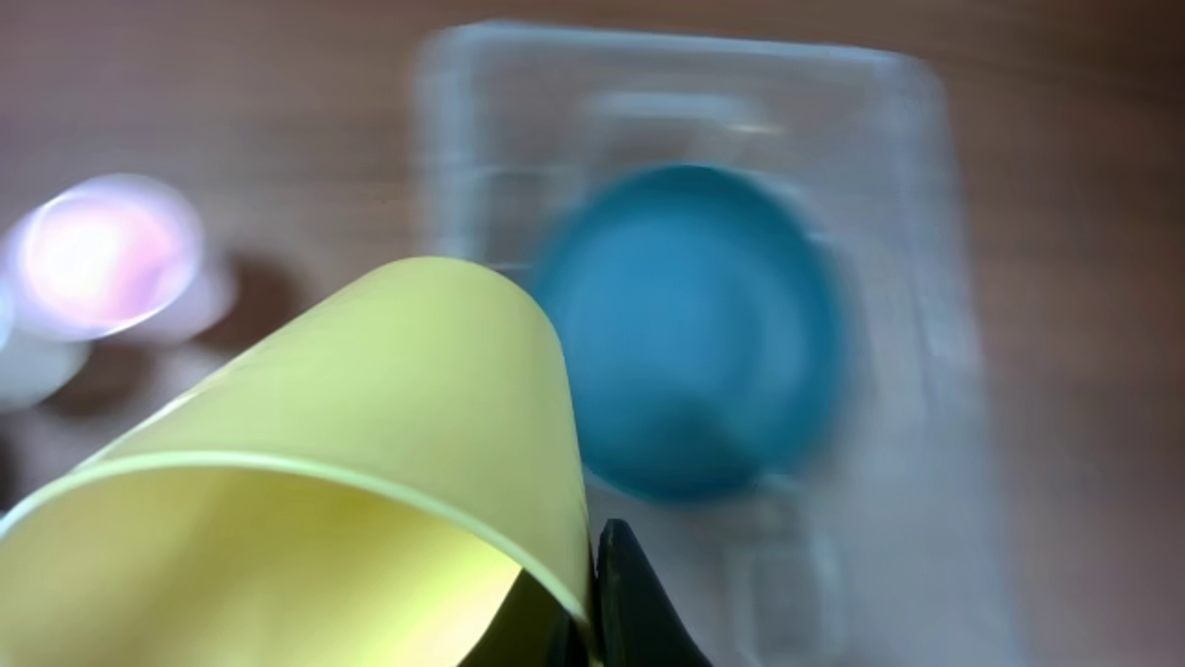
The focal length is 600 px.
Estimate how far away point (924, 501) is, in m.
0.44
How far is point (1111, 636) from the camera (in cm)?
44.8
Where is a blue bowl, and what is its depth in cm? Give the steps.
Pixel: (686, 288)
Edge pixels: (649, 172), (743, 490)
Size in pixels = √((743 − 649)² + (490 − 172)²) = 332 px
Actual size ≈ 20.2 cm
Distance = focal length × actual size ÷ size in pixels = 600 × 20.2 ÷ 332 = 36.5 cm
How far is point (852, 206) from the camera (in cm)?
46.7
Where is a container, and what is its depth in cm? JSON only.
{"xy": [837, 571], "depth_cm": 41.7}
